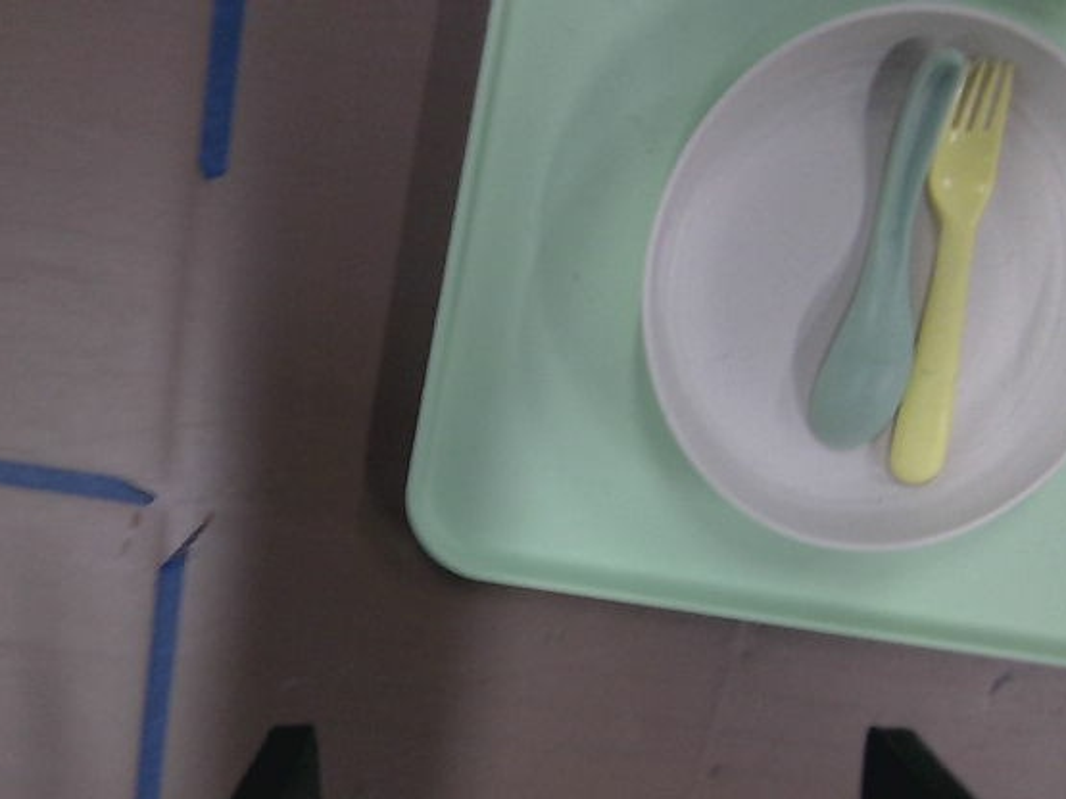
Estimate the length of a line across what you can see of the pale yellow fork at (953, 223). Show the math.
Physical size ≈ 16.5 cm
Endpoints: (907, 483), (983, 59)
Apparent size = √((983 − 907)² + (483 − 59)²) = 431 px
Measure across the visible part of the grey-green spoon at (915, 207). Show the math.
Physical size ≈ 15.4 cm
Endpoints: (840, 447), (963, 57)
Apparent size = √((963 − 840)² + (447 − 57)²) = 409 px
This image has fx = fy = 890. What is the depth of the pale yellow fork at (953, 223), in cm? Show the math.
Depth = focal length × physical size ÷ apparent size = 890 × 16.5 ÷ 431 = 34.1 cm
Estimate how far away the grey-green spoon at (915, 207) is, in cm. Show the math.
Depth = focal length × physical size ÷ apparent size = 890 × 15.4 ÷ 409 = 33.5 cm
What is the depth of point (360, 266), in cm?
33.5
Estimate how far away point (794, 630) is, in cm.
39.4
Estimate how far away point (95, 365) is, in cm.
33.2
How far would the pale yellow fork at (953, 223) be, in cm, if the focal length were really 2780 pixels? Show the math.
Depth = focal length × physical size ÷ apparent size = 2780 × 16.5 ÷ 431 = 106.4 cm
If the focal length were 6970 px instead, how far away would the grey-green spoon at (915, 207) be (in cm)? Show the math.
Depth = focal length × physical size ÷ apparent size = 6970 × 15.4 ÷ 409 = 262.4 cm
